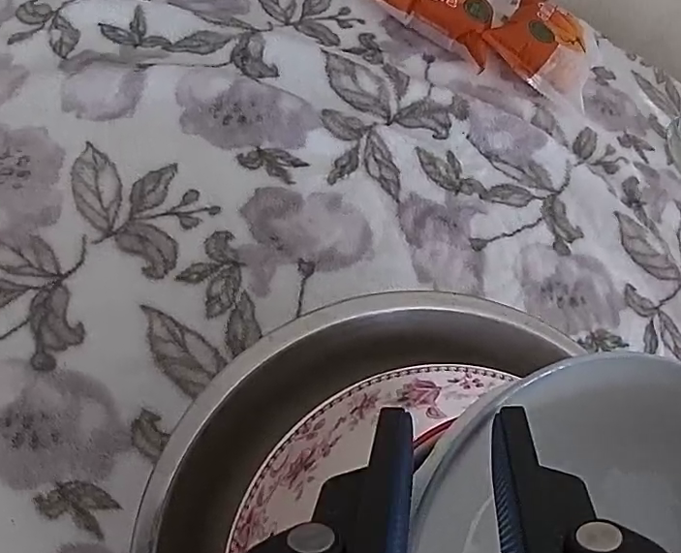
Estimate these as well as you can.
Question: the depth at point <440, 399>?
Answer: Roughly 231 mm.

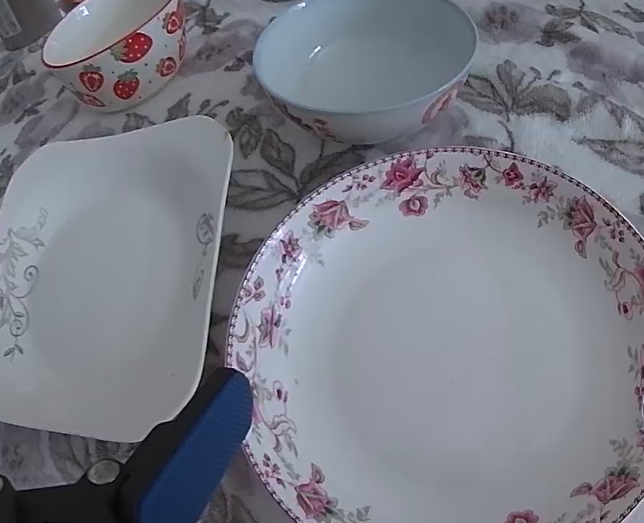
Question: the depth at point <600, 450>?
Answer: Roughly 149 mm.

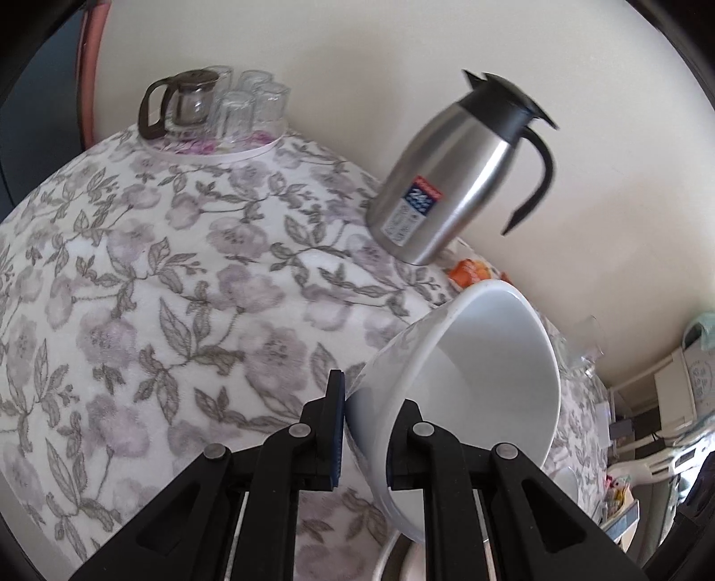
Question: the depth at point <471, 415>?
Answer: Roughly 150 mm.

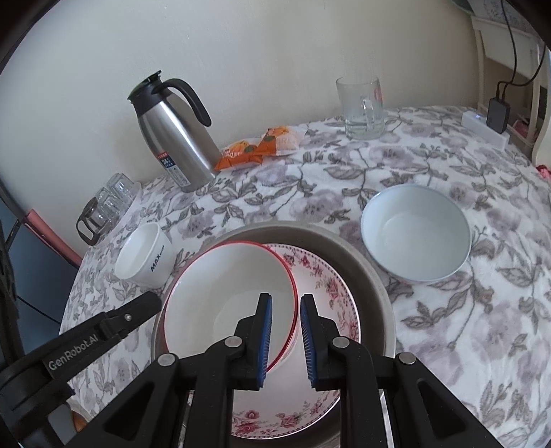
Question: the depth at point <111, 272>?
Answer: Roughly 411 mm.

